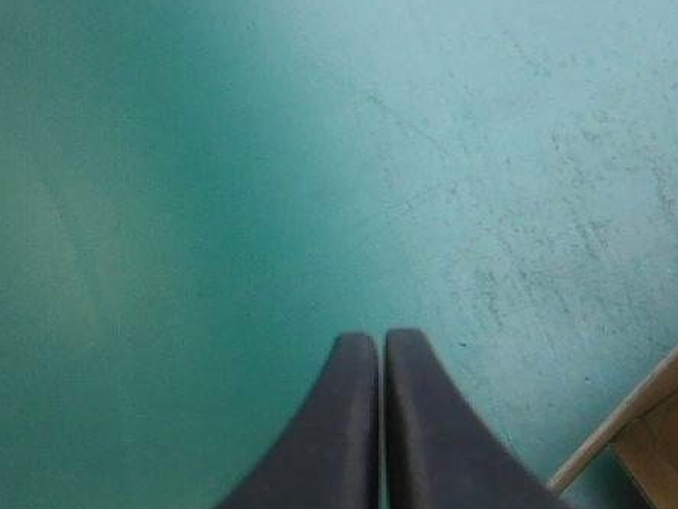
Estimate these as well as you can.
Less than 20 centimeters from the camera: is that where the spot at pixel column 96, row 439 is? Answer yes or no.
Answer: No
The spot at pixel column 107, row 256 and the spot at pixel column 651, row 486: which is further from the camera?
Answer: The spot at pixel column 107, row 256
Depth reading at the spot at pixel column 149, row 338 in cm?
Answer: About 47.1 centimeters
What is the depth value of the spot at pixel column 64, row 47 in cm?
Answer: About 54.4 centimeters
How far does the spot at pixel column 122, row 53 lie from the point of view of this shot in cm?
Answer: About 53.3 centimeters
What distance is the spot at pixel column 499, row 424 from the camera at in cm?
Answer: About 41.9 centimeters
